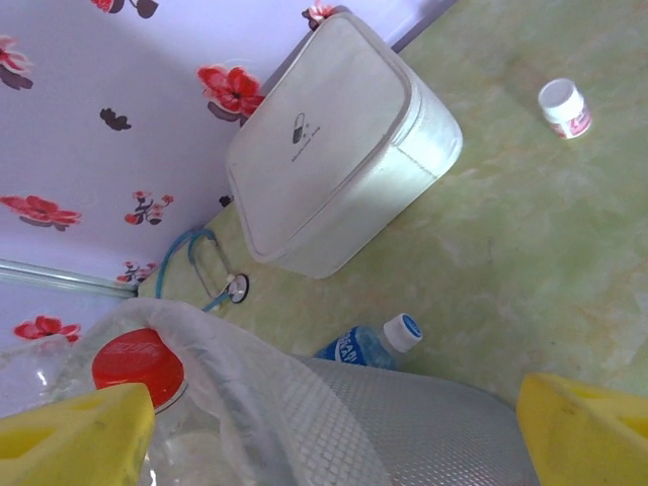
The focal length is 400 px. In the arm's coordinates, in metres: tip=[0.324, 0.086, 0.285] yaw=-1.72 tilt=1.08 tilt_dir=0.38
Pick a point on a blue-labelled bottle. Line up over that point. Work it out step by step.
Blue-labelled bottle: at (370, 344)
Spot straight below the gripper: (606, 409)
Error right in the picture ≈ -0.161 m
Error up in the picture ≈ 0.062 m
Picture right, in the arm's axes = (cos(yaw), sin(yaw)) = (cos(-1.72), sin(-1.72)) = (-0.149, -0.989)
Picture up, in the arm's axes = (-sin(yaw), cos(yaw)) = (0.989, -0.149)
Move = error right * picture right + error up * picture up = -0.161 * (-0.149, -0.989) + 0.062 * (0.989, -0.149) = (0.085, 0.150) m
Goal = tip + move = (0.324, 0.086) + (0.085, 0.150) = (0.409, 0.236) m
Distance to move = sqrt(0.085^2 + 0.150^2) = 0.172 m
Lined up before moving (within 0.02 m)? 0.172 >= 0.02, so no
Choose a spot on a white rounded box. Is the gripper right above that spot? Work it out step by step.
White rounded box: at (334, 152)
Spot straight below the gripper: (606, 409)
Error right in the picture ≈ -0.151 m
Error up in the picture ≈ 0.247 m
Picture right, in the arm's axes = (cos(yaw), sin(yaw)) = (cos(-1.72), sin(-1.72)) = (-0.149, -0.989)
Picture up, in the arm's axes = (-sin(yaw), cos(yaw)) = (0.989, -0.149)
Move = error right * picture right + error up * picture up = -0.151 * (-0.149, -0.989) + 0.247 * (0.989, -0.149) = (0.267, 0.113) m
Goal = tip + move = (0.324, 0.086) + (0.267, 0.113) = (0.591, 0.199) m
Distance to move = sqrt(0.267^2 + 0.113^2) = 0.290 m
Lined up (within 0.02 m)? 0.290 >= 0.02, so no
